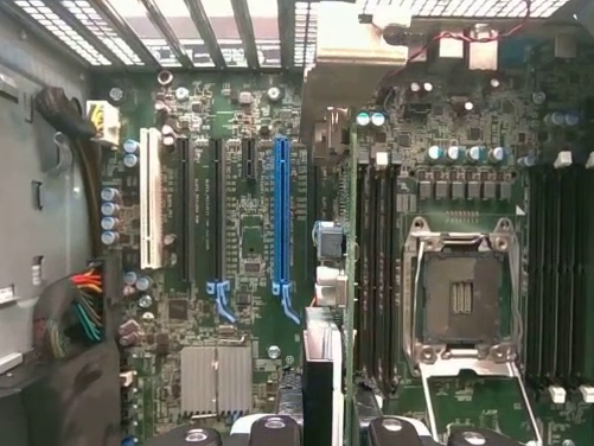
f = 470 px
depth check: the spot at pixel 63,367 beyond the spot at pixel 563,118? no
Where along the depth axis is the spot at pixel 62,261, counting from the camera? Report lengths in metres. 0.264
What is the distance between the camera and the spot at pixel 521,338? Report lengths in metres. 0.294
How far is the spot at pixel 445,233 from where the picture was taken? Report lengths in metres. 0.298
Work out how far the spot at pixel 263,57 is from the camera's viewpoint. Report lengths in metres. 0.277
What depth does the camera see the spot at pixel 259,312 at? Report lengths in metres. 0.299
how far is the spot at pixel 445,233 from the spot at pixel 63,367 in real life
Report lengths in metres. 0.228
